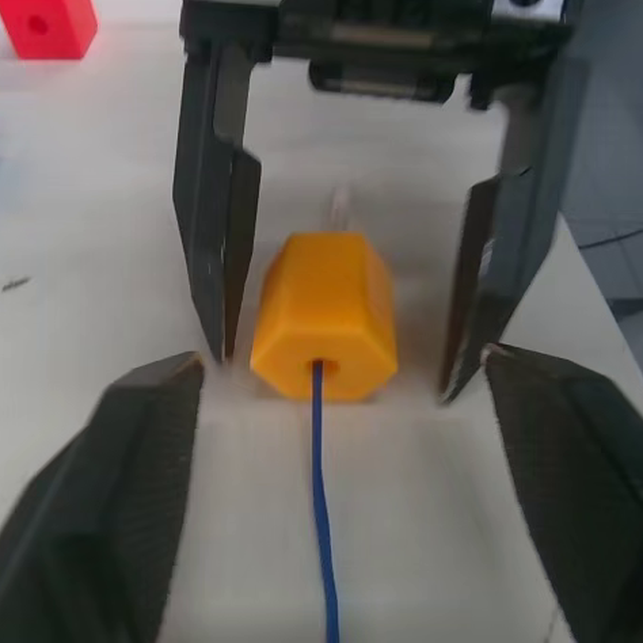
Q: Is the width of the yellow block near (324, 334) above 0.05 m?
A: No.
Q: From the camera, how far is the yellow block near (324, 334) in metres? Round it.
A: 0.11 m.
